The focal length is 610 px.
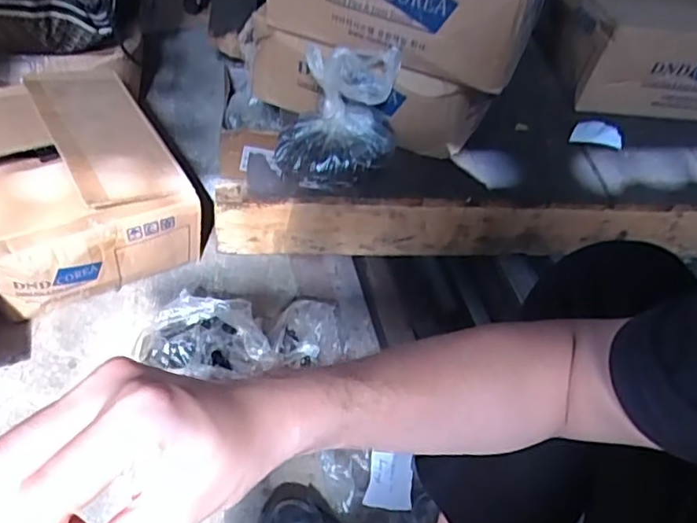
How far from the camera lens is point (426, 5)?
0.753m

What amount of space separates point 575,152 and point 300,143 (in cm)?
43.3

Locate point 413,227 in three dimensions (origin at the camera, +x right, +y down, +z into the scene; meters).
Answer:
(0.087, -0.045, 0.836)

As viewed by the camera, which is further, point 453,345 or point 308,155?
point 308,155

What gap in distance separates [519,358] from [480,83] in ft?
1.638

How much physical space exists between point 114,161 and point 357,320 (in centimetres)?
40.1

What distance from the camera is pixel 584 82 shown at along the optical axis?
0.994m

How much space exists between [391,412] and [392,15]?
0.587 meters

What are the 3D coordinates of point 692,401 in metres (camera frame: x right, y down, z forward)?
(0.171, 0.070, 0.307)

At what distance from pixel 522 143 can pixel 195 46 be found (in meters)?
0.807

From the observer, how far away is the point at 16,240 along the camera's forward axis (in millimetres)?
725

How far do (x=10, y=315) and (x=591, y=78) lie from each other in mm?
906

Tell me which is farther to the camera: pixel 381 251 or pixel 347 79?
pixel 381 251

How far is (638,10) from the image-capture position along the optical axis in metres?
1.167

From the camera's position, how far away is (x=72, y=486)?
0.647 ft

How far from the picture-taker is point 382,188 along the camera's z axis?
2.610ft

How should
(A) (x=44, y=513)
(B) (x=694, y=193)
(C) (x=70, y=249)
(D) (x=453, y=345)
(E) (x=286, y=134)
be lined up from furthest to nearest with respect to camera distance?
1. (B) (x=694, y=193)
2. (E) (x=286, y=134)
3. (C) (x=70, y=249)
4. (D) (x=453, y=345)
5. (A) (x=44, y=513)

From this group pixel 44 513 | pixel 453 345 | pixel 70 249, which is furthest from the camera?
pixel 70 249

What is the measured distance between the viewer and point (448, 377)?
0.336 m

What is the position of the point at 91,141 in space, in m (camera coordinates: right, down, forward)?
(-0.357, -0.166, 0.842)

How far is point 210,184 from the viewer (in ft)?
3.353

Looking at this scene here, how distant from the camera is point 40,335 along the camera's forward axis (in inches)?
30.73
